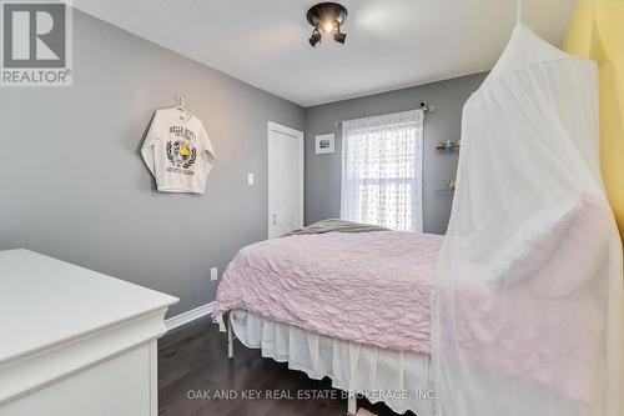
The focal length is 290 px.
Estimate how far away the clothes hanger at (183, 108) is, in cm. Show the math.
Opposite edges: (176, 95), (188, 119)
Actual span ~ 24.0 cm
Apparent span = sqrt((188 - 176)**2 + (119 - 95)**2) = 27 px
Distance from the camera = focal length * actual span / apparent span = 290 * 24.0 / 27 = 257.8 cm
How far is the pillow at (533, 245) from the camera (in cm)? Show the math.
Opposite edges: (493, 286), (584, 203)
Actual span ~ 38.9 cm
Apparent span = sqrt((584 - 493)**2 + (286 - 203)**2) = 123 px
Distance from the camera = focal length * actual span / apparent span = 290 * 38.9 / 123 = 91.7 cm
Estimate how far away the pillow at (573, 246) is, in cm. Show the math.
Opposite edges: (603, 204), (539, 297)
Actual span ~ 33.1 cm
Apparent span = sqrt((603 - 539)**2 + (297 - 204)**2) = 113 px
Distance from the camera = focal length * actual span / apparent span = 290 * 33.1 / 113 = 84.9 cm
